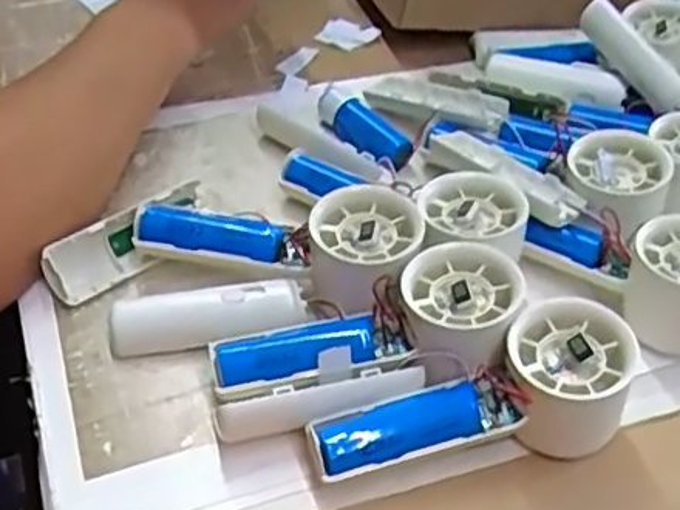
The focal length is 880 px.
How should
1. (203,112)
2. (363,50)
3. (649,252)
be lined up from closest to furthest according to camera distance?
(649,252) → (203,112) → (363,50)

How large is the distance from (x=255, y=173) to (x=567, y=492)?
265 mm

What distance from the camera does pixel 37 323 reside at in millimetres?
449

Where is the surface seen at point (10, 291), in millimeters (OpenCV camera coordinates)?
(-164, 18, 444)

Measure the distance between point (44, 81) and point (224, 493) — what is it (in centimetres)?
24.7

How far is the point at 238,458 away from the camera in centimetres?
40.3

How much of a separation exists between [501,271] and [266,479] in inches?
5.79

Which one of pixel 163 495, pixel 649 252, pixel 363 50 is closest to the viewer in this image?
pixel 163 495

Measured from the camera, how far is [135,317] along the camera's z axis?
44.2cm

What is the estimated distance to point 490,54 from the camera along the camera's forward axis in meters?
0.62

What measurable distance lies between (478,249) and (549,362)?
6.7cm

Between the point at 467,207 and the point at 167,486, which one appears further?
the point at 467,207

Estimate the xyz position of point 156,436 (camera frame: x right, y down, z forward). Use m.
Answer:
(-0.083, 0.083, 0.405)

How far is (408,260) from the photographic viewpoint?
42.6 cm

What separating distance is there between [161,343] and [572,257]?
0.22m

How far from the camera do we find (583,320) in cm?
40.6

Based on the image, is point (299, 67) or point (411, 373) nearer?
point (411, 373)

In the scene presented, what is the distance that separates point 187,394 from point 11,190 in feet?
0.42

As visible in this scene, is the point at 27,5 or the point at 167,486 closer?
the point at 167,486

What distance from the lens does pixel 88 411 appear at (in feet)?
1.35

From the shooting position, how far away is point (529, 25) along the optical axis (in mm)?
662

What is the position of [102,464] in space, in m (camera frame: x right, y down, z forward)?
(-0.105, 0.092, 0.393)

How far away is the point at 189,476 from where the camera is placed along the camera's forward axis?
15.61 inches
